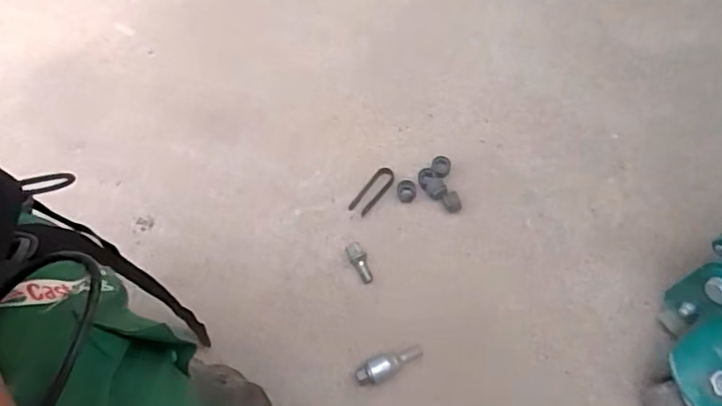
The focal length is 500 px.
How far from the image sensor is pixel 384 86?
754 millimetres

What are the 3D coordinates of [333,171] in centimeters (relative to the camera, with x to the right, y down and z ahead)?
(-3.7, -4.3, 69.9)

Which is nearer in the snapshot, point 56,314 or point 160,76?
point 56,314

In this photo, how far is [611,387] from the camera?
0.534 metres

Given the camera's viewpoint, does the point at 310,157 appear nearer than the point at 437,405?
No

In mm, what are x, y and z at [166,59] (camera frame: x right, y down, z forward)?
(-312, -232, 838)

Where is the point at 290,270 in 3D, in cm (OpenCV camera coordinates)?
(-8.7, 8.5, 64.4)

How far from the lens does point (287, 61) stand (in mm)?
798

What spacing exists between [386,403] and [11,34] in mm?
877

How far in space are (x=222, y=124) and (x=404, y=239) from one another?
32.4 centimetres

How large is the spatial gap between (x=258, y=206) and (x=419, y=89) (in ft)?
0.955

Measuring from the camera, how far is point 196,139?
0.754 meters

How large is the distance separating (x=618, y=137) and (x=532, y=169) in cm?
13.5

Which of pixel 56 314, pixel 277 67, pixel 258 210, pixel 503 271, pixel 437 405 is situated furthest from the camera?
pixel 277 67

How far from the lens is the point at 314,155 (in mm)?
708

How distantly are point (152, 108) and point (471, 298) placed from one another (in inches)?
21.62

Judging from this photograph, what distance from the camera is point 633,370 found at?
1.760 ft

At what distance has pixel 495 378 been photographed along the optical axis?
1.833ft

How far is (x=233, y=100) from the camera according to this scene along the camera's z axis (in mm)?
762

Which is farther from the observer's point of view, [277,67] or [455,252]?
[277,67]

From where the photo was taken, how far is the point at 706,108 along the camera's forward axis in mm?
674

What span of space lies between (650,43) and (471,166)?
14.75 inches

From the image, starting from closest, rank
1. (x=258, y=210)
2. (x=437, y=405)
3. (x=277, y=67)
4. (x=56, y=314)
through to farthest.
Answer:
(x=56, y=314)
(x=437, y=405)
(x=258, y=210)
(x=277, y=67)
